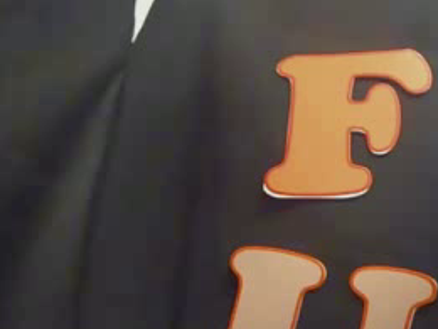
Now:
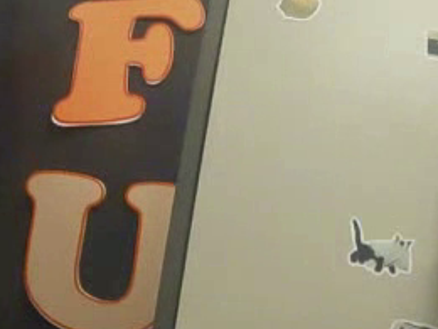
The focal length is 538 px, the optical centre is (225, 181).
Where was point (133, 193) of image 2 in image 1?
[360, 278]
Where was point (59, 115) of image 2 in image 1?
[272, 185]
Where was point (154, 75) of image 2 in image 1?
[380, 143]
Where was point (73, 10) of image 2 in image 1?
[281, 65]
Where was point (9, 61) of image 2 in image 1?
[209, 118]
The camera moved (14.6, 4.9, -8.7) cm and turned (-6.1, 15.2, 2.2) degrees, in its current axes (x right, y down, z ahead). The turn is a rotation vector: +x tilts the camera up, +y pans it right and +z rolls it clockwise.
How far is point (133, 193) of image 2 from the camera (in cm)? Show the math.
Match in image 1: (360, 278)
Lens distortion: too large to triangulate
Depth ≈ 89.5 cm
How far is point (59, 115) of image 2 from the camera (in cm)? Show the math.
Match in image 1: (272, 185)
Lens distortion: too large to triangulate
Depth ≈ 94.3 cm
